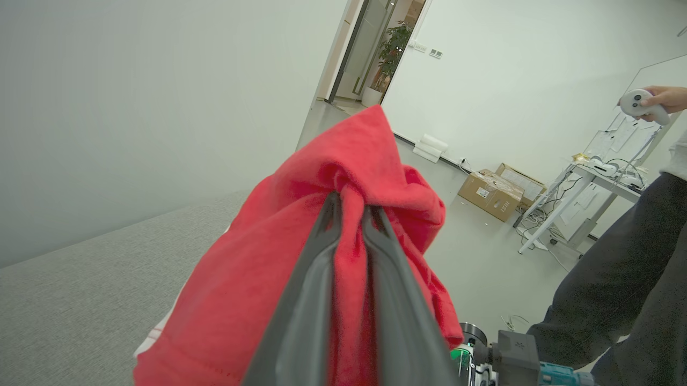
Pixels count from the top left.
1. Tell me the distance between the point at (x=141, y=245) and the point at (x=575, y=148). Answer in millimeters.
Best guess: 4154 millimeters.
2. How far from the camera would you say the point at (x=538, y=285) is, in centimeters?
Depth: 182.2 centimeters.
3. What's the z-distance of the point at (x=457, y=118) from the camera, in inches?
The camera is 139.0 inches from the point at (x=457, y=118).
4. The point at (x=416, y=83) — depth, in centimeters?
I'd say 351.9 centimeters.
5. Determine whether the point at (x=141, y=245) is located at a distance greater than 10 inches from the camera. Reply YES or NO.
YES.
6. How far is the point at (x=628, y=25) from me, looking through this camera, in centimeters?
Around 256.0 centimeters.
